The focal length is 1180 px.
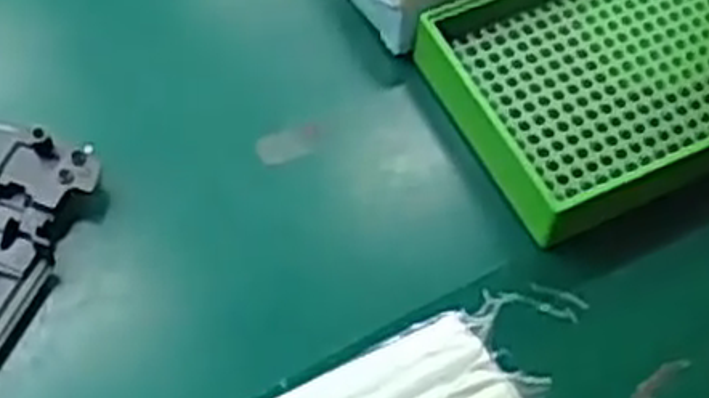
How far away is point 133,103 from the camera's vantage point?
50.4 centimetres

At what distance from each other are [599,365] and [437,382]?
0.052m

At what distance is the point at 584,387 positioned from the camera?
0.368m

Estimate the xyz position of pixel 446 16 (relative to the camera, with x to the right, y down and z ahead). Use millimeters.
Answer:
(33, -65, 416)

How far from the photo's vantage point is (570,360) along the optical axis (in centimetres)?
37.2

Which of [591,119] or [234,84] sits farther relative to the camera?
[234,84]

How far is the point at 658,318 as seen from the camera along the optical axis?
383 millimetres

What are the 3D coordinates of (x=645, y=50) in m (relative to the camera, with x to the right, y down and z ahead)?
(0.106, -0.054, 0.424)

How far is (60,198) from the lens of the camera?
1.245ft

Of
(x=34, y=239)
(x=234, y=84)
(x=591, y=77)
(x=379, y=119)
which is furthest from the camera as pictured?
(x=379, y=119)

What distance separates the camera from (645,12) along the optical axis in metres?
0.435

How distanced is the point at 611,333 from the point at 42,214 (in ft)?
0.610

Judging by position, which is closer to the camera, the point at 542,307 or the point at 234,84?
the point at 542,307

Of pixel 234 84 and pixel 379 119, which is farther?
pixel 379 119

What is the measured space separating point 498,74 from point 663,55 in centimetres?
6.2

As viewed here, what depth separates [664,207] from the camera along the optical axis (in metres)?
0.402

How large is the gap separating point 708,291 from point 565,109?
7.7 cm

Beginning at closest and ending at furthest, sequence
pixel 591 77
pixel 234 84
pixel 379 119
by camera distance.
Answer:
pixel 591 77 < pixel 234 84 < pixel 379 119

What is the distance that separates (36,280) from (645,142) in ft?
0.676

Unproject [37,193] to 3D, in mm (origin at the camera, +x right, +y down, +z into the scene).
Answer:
(-102, -2, 382)

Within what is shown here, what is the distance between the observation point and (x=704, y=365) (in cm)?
37.4

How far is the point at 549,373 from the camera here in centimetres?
36.9
